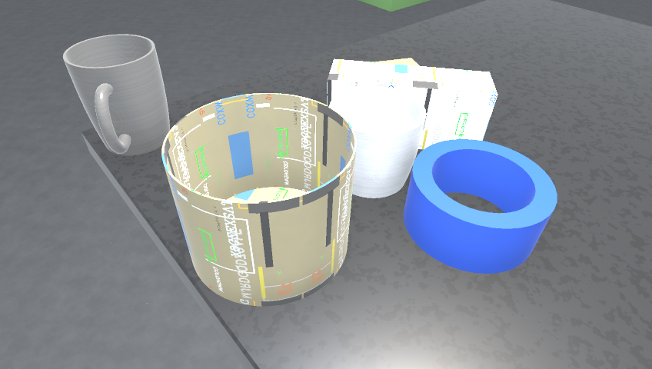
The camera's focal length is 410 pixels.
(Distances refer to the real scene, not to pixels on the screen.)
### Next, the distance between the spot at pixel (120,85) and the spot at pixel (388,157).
23.6 cm

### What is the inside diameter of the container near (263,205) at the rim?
11.9 cm

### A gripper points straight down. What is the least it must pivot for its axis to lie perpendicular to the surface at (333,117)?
90°

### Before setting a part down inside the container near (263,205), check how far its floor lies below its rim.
9.2 cm

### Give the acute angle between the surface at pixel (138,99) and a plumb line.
2°

